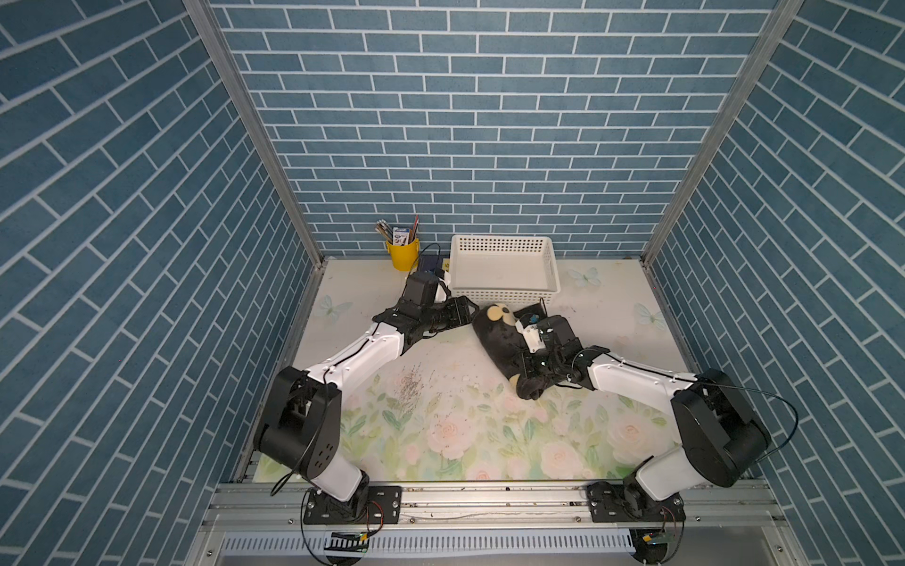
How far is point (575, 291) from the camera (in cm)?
114.8
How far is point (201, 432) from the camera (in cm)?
72.6
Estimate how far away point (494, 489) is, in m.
0.785
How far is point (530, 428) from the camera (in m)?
0.860
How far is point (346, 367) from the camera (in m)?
0.507
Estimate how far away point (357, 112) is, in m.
0.879
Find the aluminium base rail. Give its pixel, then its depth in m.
(718, 525), 0.730 m
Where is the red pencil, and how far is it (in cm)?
(416, 221), 112.9 cm
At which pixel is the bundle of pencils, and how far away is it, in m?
(381, 226), 1.074 m
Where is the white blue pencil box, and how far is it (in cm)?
(401, 236), 107.1 cm
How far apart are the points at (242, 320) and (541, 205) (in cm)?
89.0
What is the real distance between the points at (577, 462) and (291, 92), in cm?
112.2
